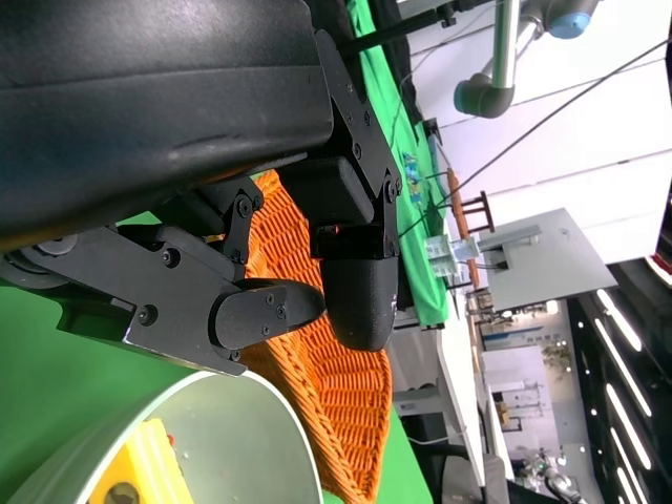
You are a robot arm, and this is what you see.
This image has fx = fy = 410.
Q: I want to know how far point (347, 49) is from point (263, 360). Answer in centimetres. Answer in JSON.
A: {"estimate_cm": 62.8}
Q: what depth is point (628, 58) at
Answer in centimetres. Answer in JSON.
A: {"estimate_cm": 155.1}
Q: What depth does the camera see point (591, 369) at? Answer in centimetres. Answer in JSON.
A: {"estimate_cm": 450.7}
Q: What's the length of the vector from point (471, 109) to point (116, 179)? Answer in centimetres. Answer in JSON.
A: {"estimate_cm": 146.5}
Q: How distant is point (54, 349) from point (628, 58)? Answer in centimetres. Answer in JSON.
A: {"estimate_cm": 198.2}
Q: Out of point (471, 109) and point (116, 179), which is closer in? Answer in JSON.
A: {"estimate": "point (116, 179)"}
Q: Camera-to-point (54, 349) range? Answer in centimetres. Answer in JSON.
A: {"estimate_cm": 22.2}
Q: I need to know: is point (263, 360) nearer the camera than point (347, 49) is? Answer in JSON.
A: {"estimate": true}
